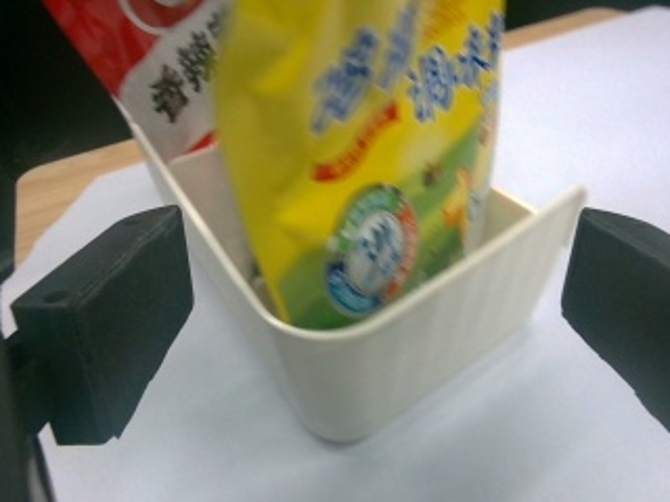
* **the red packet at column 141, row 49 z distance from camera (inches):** 9
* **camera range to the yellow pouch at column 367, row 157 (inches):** 5
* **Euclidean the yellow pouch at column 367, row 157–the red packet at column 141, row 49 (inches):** 6
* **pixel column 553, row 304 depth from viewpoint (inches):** 9
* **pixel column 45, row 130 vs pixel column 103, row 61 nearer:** pixel column 103, row 61
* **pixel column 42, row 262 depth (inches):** 12
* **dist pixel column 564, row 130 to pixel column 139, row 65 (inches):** 13
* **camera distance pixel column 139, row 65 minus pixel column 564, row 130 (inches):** -6
